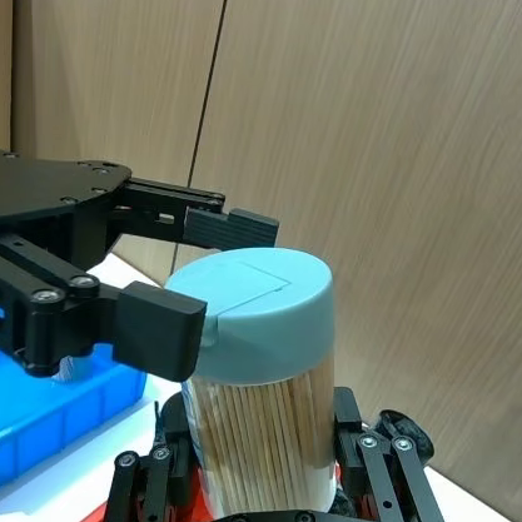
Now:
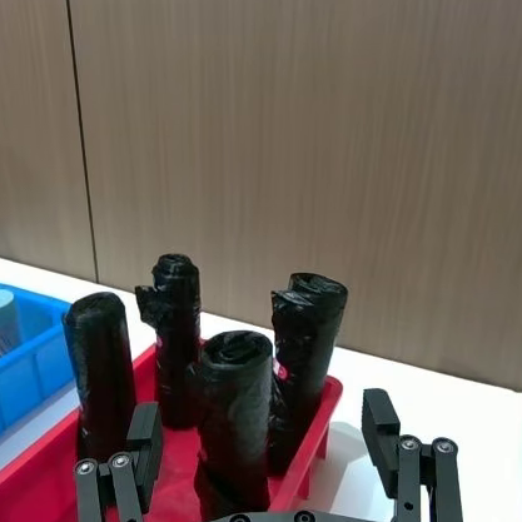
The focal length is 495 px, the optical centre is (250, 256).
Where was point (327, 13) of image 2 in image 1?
[488, 130]
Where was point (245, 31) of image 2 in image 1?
[395, 118]
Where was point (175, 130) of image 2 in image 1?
[290, 184]
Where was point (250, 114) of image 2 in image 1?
[372, 197]
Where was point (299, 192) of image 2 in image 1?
[397, 287]
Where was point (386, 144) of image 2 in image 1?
[505, 278]
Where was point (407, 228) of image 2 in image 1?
[498, 363]
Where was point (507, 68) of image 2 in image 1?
out of view
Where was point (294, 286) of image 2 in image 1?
[380, 427]
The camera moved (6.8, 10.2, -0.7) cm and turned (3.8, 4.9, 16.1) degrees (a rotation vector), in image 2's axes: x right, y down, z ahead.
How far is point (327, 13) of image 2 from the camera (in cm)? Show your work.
In image 1: (488, 130)
Lens distortion: small
Corrected for the turn = (488, 130) rotated by (-3.8, -4.9, -16.1) degrees = (398, 116)
Shift in y = 116 - 13 = 103 px
Pixels from centre = 116 - 256 = -140 px
Depth = (focal length * move down - pixels from centre * move ahead) / shift = (495 * 10.2 - (-140) * (-0.7)) / 103 = (5049 - 98) / 103 = 4951 / 103 = 48.1 cm
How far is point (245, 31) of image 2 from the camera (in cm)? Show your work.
In image 1: (395, 118)
Lens distortion: small
Corrected for the turn = (395, 118) rotated by (-3.8, -4.9, -16.1) degrees = (311, 127)
Shift in y = 127 - 31 = 96 px
Pixels from centre = 127 - 256 = -129 px
Depth = (focal length * move down - pixels from centre * move ahead) / shift = (495 * 10.2 - (-129) * (-0.7)) / 96 = (5049 - 90.3) / 96 = 4958.7 / 96 = 51.7 cm
